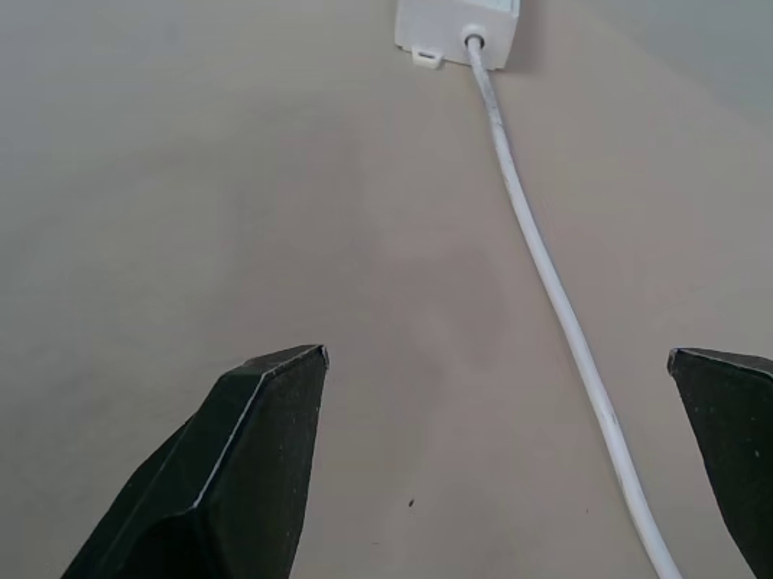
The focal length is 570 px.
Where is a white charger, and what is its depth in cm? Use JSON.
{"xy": [451, 2], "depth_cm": 27.7}
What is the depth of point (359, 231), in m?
0.240
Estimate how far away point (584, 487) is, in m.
0.203
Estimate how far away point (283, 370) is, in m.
0.082
